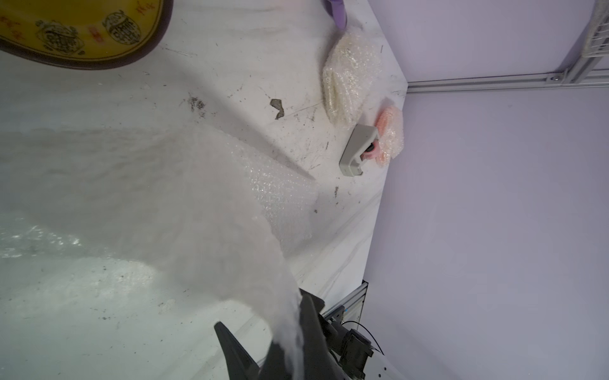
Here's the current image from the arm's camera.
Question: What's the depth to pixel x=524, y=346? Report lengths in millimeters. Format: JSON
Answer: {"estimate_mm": 561}

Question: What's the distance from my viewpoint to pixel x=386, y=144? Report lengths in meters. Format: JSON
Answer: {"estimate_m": 0.578}

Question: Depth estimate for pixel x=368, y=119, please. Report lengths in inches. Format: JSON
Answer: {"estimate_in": 20.5}

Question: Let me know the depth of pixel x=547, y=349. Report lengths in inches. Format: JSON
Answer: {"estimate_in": 20.9}

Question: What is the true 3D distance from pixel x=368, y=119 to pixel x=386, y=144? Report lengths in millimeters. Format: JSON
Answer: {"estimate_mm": 100}

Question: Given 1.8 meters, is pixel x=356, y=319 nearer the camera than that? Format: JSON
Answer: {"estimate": true}

